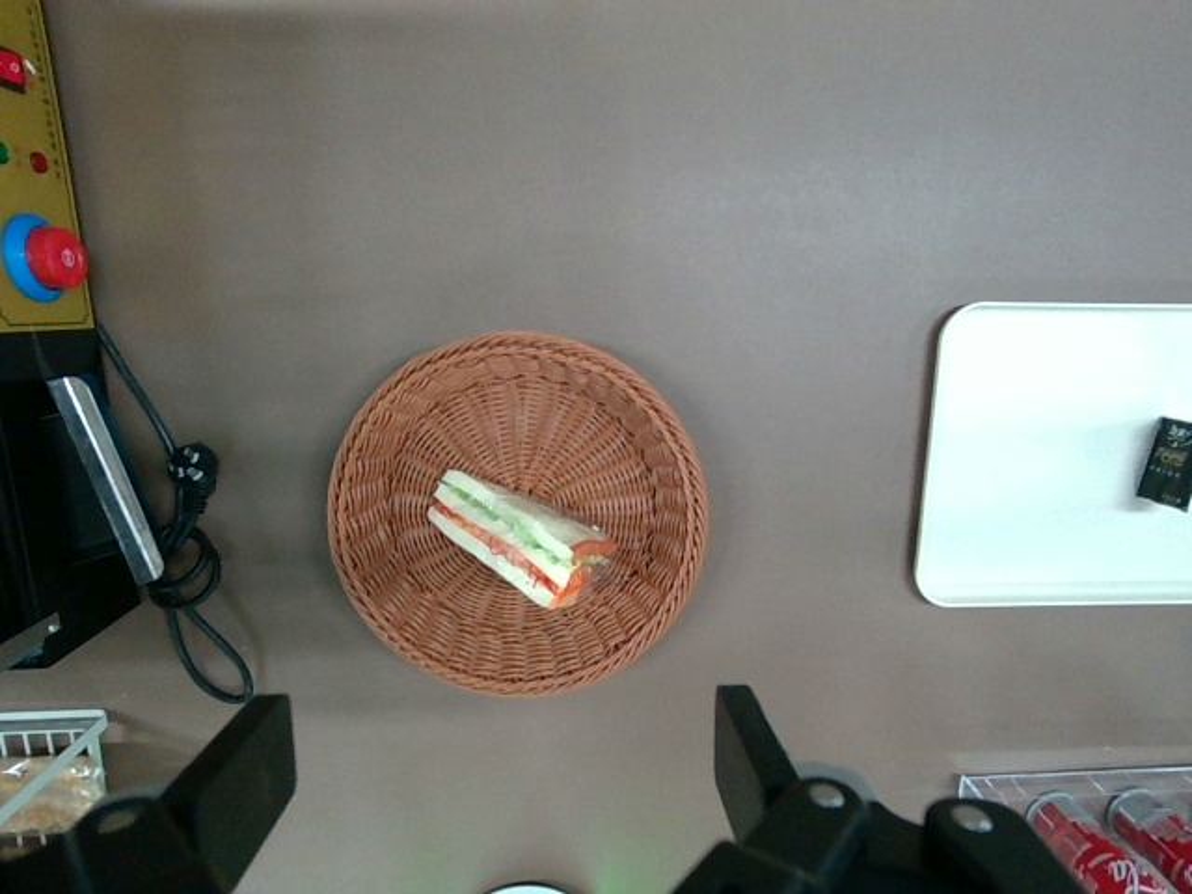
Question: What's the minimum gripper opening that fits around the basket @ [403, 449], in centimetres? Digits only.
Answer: 29.5

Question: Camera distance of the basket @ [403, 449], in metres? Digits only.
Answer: 0.582

